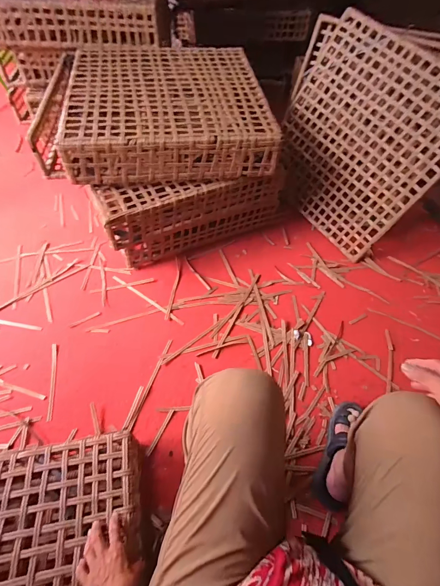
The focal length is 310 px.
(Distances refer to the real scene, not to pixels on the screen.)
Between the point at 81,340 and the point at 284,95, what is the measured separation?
202.5cm

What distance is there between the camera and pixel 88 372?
93.7 cm

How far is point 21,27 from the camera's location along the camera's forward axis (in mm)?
1167

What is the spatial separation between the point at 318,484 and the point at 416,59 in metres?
1.352

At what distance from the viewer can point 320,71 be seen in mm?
1210

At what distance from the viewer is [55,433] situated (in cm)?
84.4

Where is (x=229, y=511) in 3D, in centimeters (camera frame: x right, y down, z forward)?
(1.1, 26.1, 36.7)

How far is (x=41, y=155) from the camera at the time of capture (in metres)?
0.979

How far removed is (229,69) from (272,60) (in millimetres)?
1071

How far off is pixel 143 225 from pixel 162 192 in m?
0.122

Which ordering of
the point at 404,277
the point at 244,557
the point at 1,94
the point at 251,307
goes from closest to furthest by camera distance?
1. the point at 244,557
2. the point at 251,307
3. the point at 404,277
4. the point at 1,94

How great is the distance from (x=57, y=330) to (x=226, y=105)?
3.051 ft

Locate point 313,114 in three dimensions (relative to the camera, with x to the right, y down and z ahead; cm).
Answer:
(38.8, -74.1, 127.4)

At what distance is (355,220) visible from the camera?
1.268 metres

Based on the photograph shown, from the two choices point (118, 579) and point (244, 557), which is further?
point (118, 579)

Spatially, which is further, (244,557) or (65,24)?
(65,24)

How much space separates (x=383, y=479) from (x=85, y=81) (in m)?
1.346

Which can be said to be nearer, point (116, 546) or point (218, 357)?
point (116, 546)

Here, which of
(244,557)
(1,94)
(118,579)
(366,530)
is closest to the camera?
(244,557)

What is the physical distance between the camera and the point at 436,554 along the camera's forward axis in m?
0.353

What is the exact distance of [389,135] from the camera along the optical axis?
1.125 m

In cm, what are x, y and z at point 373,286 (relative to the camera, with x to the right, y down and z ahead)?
(62.7, -2.8, 125.3)

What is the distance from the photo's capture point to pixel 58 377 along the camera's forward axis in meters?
0.930
